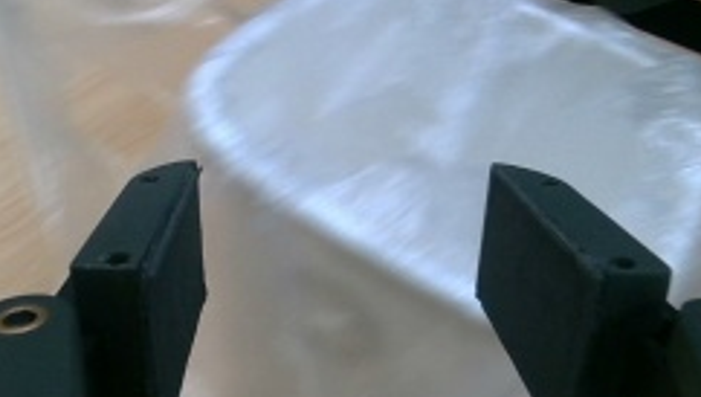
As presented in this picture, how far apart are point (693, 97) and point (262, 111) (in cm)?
12.0

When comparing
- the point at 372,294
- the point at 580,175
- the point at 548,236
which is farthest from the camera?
the point at 580,175

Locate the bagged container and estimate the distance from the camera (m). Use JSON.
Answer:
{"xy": [447, 244], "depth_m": 0.137}

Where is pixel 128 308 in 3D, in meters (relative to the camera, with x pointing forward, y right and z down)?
(0.075, -0.027, 0.014)

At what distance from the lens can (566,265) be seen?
3.29 inches

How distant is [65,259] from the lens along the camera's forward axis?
0.986 feet

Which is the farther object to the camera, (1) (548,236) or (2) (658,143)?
(2) (658,143)

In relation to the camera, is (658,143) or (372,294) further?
(658,143)

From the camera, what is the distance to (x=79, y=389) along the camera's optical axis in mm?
61

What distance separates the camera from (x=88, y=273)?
74 millimetres

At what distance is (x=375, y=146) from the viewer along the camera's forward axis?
0.160 m

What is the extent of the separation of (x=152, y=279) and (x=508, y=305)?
5.5 cm

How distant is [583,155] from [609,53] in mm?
44

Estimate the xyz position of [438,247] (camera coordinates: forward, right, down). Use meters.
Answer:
(0.136, 0.019, 0.011)

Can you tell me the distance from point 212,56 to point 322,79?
3.1 centimetres

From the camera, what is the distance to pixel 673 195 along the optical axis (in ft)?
0.523

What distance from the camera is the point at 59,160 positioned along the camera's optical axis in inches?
13.60

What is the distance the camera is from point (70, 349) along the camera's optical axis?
0.066 metres
